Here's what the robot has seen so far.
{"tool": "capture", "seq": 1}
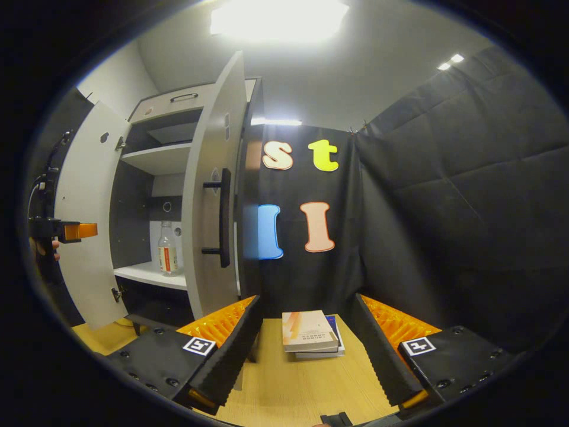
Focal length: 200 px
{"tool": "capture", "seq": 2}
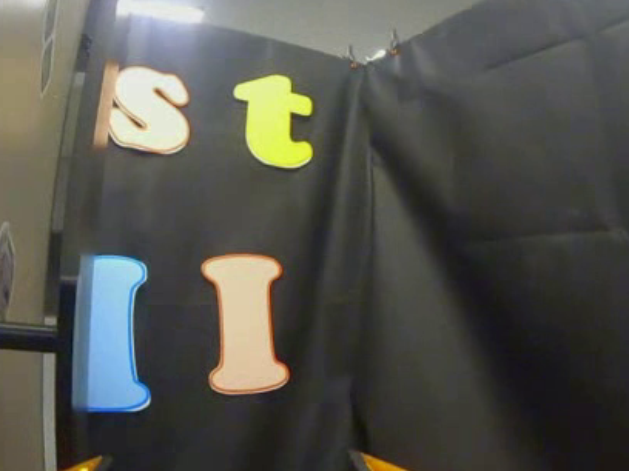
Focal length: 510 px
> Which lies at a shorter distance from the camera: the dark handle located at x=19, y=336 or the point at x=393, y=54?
The dark handle located at x=19, y=336
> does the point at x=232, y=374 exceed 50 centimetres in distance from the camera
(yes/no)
Yes
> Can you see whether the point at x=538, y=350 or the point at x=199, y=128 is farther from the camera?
The point at x=199, y=128
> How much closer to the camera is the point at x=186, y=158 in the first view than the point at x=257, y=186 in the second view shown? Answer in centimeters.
41.3 centimetres
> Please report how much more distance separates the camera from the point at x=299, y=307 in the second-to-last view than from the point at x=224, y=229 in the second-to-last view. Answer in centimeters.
~66.9 centimetres
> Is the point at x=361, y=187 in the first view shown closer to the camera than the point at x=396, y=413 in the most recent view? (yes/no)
No
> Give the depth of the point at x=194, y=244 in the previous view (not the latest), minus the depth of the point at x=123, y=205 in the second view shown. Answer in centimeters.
-66.1 centimetres
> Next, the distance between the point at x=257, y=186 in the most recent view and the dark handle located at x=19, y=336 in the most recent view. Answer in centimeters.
~93.5 centimetres
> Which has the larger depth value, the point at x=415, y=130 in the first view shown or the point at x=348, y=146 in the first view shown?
The point at x=348, y=146 in the first view shown
